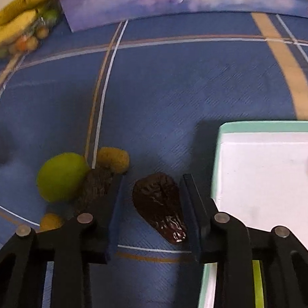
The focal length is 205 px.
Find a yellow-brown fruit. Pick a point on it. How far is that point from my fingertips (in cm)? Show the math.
Where the fingertips would meet: pixel (152, 183), depth ≈ 12.9 cm
Yellow-brown fruit: pixel (113, 159), depth ≈ 16.1 cm
Forward = object depth − fingertip depth = 16.1 − 12.9 = 3.2 cm
Right of the fingertips ≈ -3.0 cm
Down from the fingertips ≈ -1.1 cm
Distance = √(forward² + right² + down²) = √(3.2² + (-3.0)² + (-1.1)²) = 4.5 cm
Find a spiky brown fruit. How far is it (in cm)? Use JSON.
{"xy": [94, 187], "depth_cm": 14.3}
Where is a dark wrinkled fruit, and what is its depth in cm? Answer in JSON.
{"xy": [161, 207], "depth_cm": 13.2}
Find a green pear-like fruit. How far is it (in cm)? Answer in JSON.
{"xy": [61, 176], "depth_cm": 14.9}
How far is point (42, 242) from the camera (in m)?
0.061
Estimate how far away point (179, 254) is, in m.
0.132
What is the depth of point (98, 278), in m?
0.131
